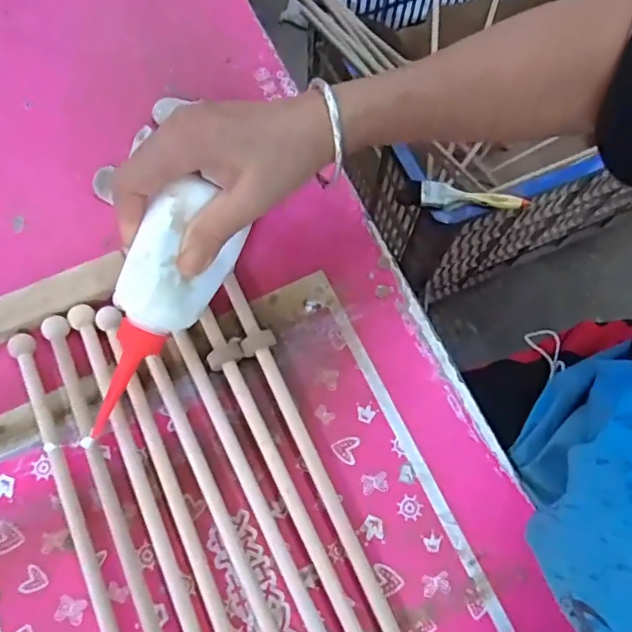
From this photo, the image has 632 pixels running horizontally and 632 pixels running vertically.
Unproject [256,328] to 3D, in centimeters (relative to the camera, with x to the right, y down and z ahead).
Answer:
(-4.3, 0.9, 40.3)

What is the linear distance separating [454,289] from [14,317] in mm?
858

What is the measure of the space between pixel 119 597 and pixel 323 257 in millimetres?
275

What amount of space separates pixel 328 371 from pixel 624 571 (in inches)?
8.76

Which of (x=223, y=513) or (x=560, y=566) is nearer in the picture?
(x=560, y=566)

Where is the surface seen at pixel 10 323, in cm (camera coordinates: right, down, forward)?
(-22.3, 0.5, 40.6)

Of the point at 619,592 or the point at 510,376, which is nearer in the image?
the point at 619,592

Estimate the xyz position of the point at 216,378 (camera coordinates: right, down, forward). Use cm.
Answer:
(-7.3, 4.6, 40.6)

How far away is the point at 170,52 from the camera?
498 millimetres

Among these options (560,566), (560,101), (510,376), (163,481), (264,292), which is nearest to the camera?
(560,566)

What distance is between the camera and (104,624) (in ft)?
1.178

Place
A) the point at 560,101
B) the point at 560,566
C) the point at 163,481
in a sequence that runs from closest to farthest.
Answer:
the point at 560,566
the point at 560,101
the point at 163,481

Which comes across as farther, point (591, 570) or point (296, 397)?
point (296, 397)

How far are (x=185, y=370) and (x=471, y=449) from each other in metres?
0.213

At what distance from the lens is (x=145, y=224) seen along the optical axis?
0.334 metres

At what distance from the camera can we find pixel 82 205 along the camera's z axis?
0.452 meters

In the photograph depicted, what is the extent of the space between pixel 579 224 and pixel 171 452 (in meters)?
0.920

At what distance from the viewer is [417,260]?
0.875 m

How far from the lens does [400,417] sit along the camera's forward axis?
405 millimetres

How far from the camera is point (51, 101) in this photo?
480 millimetres

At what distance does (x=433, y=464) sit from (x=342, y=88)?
10.14 inches

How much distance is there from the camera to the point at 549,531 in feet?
0.969

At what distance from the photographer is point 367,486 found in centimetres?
38.9
